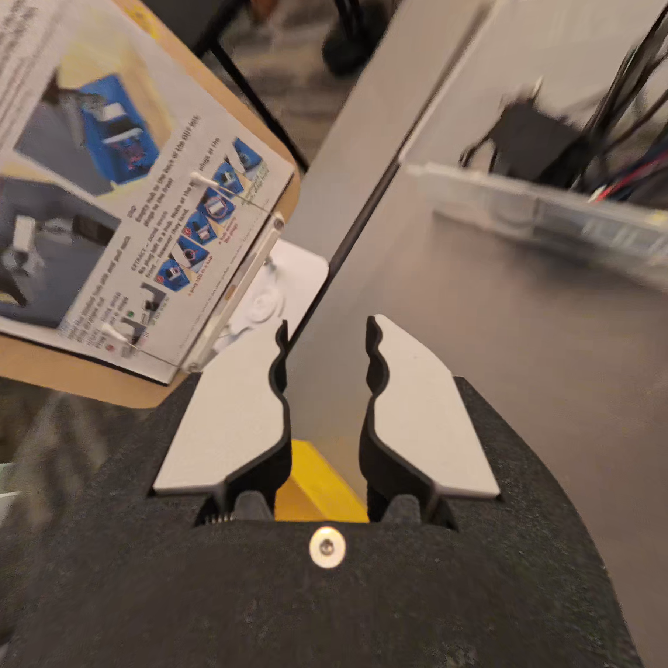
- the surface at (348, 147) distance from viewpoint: 51.4 centimetres
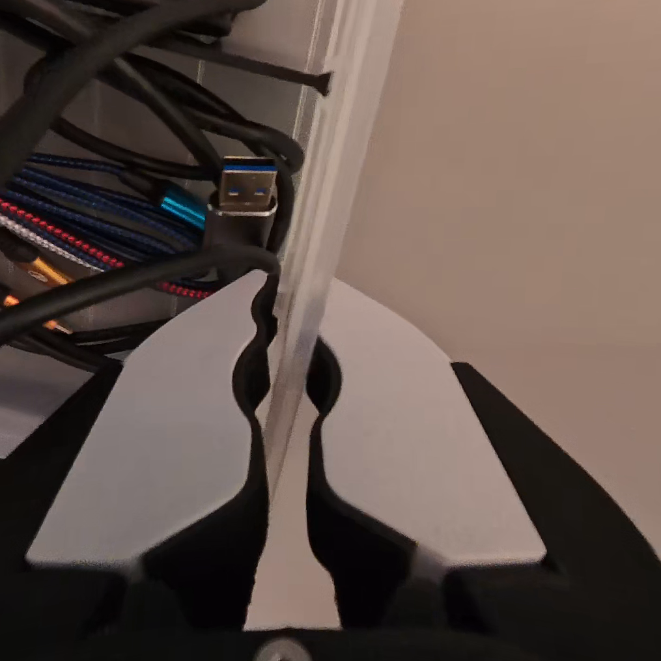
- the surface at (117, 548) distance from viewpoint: 6.5 centimetres
